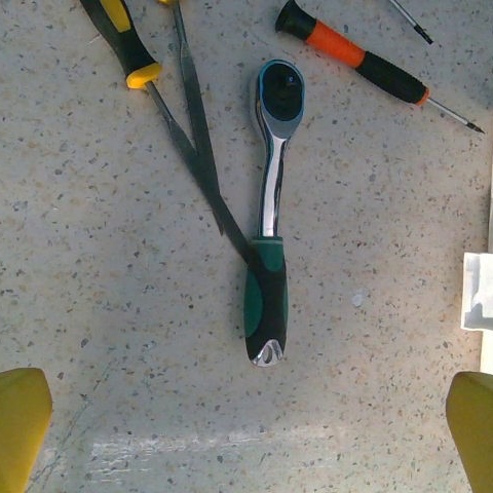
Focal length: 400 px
Reading the objects left to right like words in a sentence, does the yellow-and-black screwdriver at pixel (123,46) come before or after the green-handled ratchet at pixel (269,216)?
before
To centre the orange-and-black screwdriver at pixel (354,53) by extending the frame, which side should I extend, right or left?
right
Suppose the green-handled ratchet at pixel (269,216) leans over sideways onto the yellow-and-black screwdriver at pixel (123,46). Which side of the green-handled ratchet at pixel (269,216) should be propped, left or right, camera's view?
left
In a selfie-style mirrored version of this photo, is the orange-and-black screwdriver at pixel (354,53) on the left side?
yes
